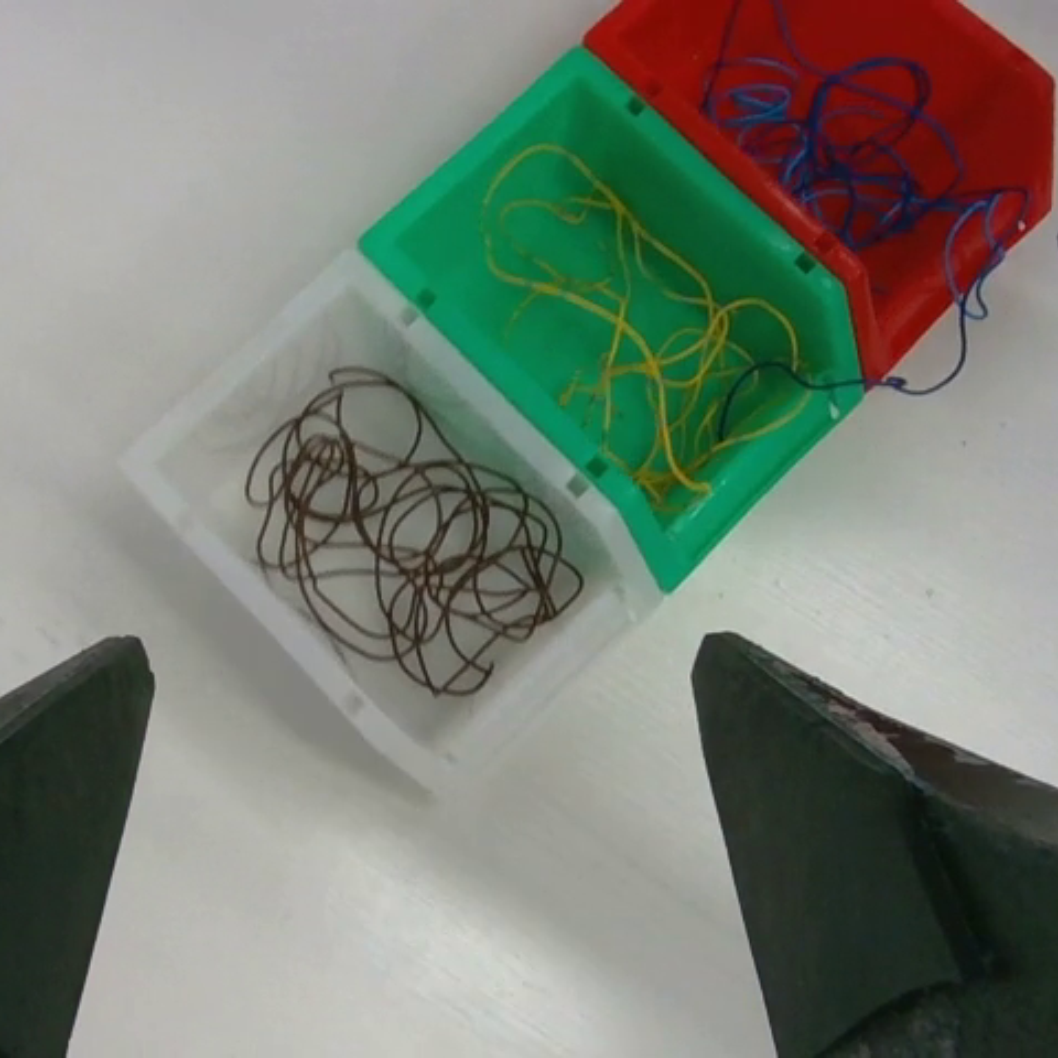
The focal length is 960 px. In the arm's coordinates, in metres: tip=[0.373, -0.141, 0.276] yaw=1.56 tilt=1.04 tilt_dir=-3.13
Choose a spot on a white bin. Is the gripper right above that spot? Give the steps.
White bin: pixel (349, 325)
Going straight down, the gripper lands at: (449, 672)
Error right in the image ≈ -0.039 m
Error up in the image ≈ 0.140 m
Image right, in the arm's axes = (cos(yaw), sin(yaw)) = (cos(1.56), sin(1.56)) = (0.011, 1.000)
Image up, in the arm's axes = (-sin(yaw), cos(yaw)) = (-1.000, 0.011)
Move = error right × image right + error up × image up = -0.039 × (0.011, 1.000) + 0.140 × (-1.000, 0.011) = (-0.140, -0.037) m
Target = tip + move = (0.373, -0.141) + (-0.140, -0.037) = (0.233, -0.178) m
Length of the move = √((-0.140)² + (-0.037)²) = 0.145 m
Lined up (within 0.02 m)? 0.145 ≥ 0.02, so no
